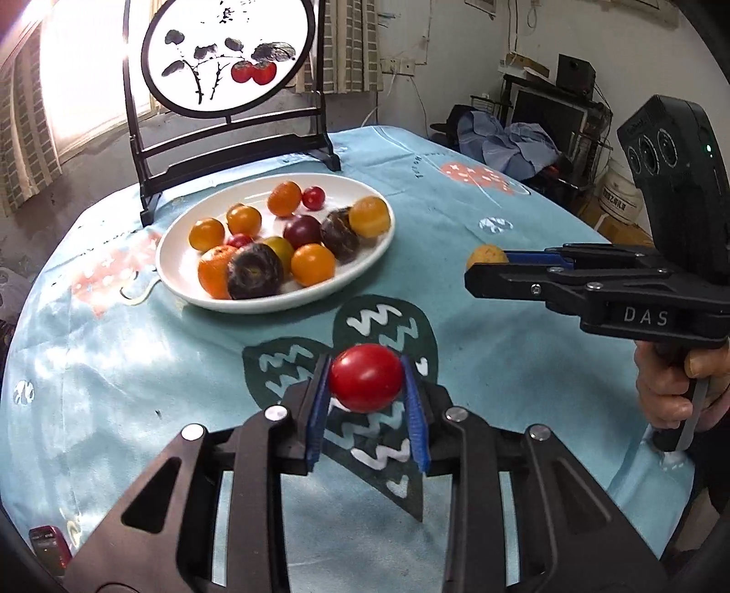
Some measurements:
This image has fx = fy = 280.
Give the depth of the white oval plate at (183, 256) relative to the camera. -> 257 mm.
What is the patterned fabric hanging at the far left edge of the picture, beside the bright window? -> A curtain.
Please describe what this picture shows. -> A black gripper with blue pads holds a round red object above a table covered with a pale blue patterned cloth, on which stand a white plate of assorted fruit and a black-framed oval stand, while a hand at the right holds a second black gripping device.
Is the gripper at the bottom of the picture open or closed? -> The gripper is partly open, with its two jaws holding a round red object between them.
